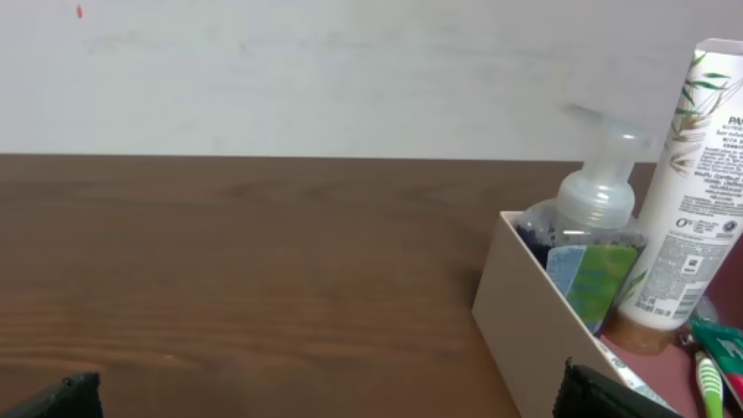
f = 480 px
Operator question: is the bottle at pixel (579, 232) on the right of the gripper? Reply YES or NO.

YES

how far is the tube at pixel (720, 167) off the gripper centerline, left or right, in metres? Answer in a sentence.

The side-to-side move that centers the gripper on the tube at pixel (720, 167) is 0.233m to the right.

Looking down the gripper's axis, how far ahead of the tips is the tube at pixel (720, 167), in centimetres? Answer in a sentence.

The remaining forward travel before the fingers are even with the tube at pixel (720, 167) is 19.2cm.

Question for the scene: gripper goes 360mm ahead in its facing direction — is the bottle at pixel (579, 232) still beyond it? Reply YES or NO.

NO

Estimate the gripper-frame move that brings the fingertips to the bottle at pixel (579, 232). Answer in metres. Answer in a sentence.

The hand-frame displacement from the fingertips to the bottle at pixel (579, 232) is 0.157m to the right, 0.059m down and 0.187m forward.

